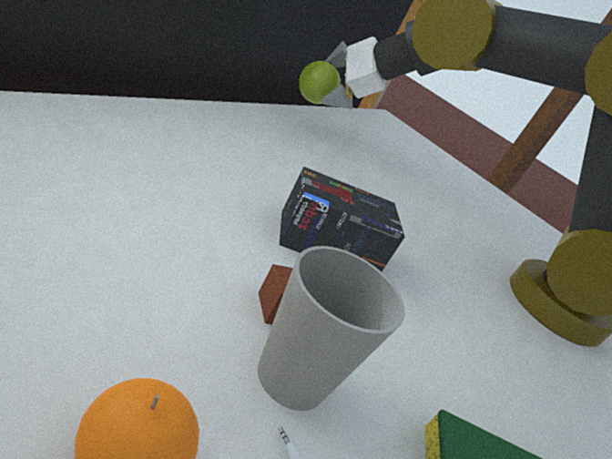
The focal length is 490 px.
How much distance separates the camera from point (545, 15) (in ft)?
2.094

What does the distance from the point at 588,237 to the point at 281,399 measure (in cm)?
45.1

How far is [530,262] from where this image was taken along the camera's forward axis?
2.362 ft

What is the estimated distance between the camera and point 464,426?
405mm

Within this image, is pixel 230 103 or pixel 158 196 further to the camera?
pixel 230 103

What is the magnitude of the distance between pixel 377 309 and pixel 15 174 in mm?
355

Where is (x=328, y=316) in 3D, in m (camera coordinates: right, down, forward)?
(0.014, 0.055, 0.315)

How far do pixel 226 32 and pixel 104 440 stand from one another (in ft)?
2.398

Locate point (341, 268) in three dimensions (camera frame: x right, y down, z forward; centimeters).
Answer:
(2.8, 3.0, 39.0)

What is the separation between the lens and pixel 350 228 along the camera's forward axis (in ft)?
1.755

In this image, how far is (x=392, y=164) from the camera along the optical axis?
917 mm

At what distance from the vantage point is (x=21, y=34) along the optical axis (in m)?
0.607

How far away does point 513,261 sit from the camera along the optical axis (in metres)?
0.789

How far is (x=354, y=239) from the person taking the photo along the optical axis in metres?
0.543

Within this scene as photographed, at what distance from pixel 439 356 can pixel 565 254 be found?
246mm

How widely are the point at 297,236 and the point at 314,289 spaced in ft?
0.498

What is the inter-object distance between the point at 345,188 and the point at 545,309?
312 mm

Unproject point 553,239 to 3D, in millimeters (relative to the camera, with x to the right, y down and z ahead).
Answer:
(468, 18, 959)

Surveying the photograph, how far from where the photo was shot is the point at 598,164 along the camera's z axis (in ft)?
2.011
